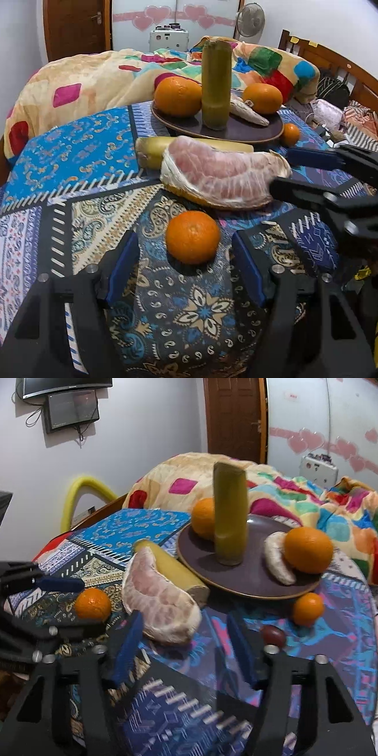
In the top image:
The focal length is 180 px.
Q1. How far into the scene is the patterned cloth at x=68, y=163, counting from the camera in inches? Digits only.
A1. 7.0

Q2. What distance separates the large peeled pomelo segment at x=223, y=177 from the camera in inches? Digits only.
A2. 5.4

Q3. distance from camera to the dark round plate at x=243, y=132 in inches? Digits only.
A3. 8.6

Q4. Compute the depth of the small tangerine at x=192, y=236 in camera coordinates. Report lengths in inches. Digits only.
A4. 4.1

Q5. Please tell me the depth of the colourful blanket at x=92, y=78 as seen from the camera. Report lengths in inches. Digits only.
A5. 16.1

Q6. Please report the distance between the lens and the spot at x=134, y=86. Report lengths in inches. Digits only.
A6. 15.5

